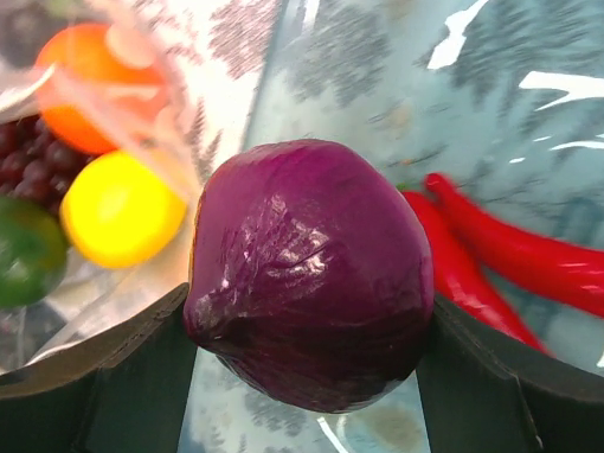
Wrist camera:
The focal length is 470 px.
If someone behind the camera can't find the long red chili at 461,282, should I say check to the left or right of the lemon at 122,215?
right

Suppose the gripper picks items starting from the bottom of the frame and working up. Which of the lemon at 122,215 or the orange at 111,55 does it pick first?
the lemon

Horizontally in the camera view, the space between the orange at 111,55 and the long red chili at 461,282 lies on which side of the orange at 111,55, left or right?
right

